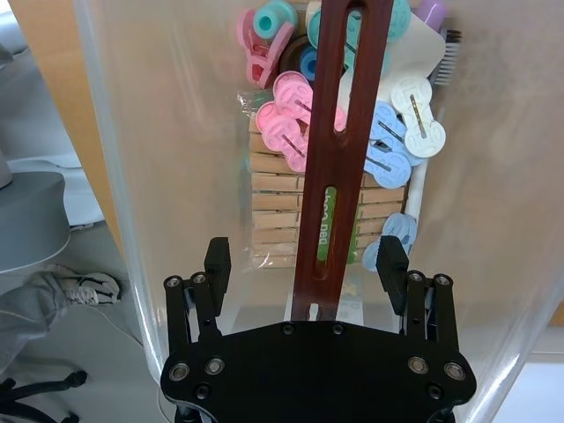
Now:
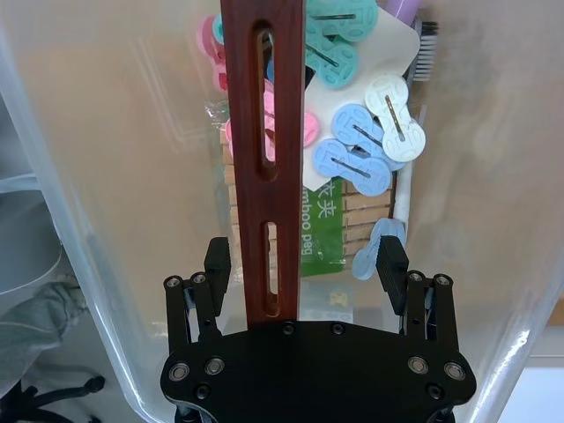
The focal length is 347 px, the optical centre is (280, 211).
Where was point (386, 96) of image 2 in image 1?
[411, 95]
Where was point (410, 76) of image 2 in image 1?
[432, 79]
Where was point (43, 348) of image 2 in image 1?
[30, 338]
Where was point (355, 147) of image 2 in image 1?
[377, 142]
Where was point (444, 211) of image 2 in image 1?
[453, 210]
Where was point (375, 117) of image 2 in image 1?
[399, 115]
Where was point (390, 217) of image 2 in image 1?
[402, 212]
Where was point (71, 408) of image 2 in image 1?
[49, 403]
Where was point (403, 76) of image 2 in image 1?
[427, 77]
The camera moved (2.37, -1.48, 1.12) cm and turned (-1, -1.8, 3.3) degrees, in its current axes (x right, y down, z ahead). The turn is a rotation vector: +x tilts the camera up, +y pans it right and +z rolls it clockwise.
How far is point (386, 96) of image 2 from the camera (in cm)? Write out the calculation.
In image 1: (411, 95)
Lens distortion: small
Without the rotation = (411, 95) rotated by (1, 1.8, -3.3) degrees = (417, 79)
Disparity in x = 417 - 386 = 31 px
Pixels from centre = 417 - 280 = 137 px
Depth = (focal length * move right - pixels from centre * move ahead) / disparity = (347 * 2.37 - 137 * 1.12) / 31 = (822.39 - 153.44) / 31 = 668.95 / 31 = 21.6 cm
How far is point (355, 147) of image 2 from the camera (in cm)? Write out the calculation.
In image 1: (377, 142)
Lens distortion: small
Without the rotation = (377, 142) rotated by (1, 1.8, -3.3) degrees = (385, 129)
Disparity in x = 385 - 355 = 30 px
Pixels from centre = 385 - 280 = 105 px
Depth = (focal length * move right - pixels from centre * move ahead) / disparity = (347 * 2.37 - 105 * 1.12) / 30 = (822.39 - 117.6) / 30 = 704.79 / 30 = 23.5 cm
